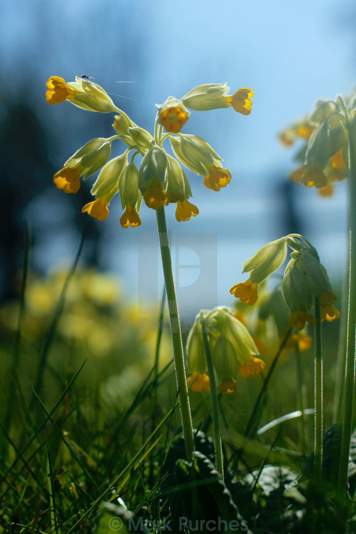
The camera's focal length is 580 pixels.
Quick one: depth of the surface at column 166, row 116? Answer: Around 21.1 cm
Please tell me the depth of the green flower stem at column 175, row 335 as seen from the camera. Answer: Around 20.3 cm
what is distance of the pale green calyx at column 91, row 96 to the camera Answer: Around 23.2 cm
